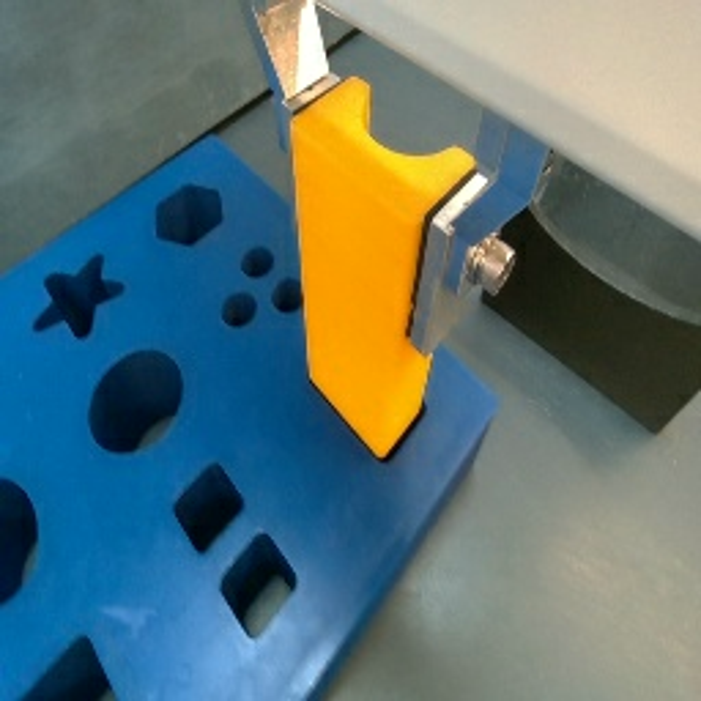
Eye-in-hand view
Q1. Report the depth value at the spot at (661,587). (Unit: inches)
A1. 8

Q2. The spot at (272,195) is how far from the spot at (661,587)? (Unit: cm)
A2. 26

